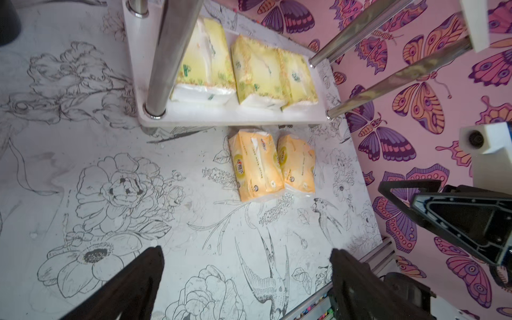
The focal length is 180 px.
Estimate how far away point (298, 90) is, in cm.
39.1
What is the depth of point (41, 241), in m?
0.207
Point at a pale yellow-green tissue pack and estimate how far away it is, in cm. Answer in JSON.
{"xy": [205, 79], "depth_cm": 25.7}
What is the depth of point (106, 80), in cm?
28.7
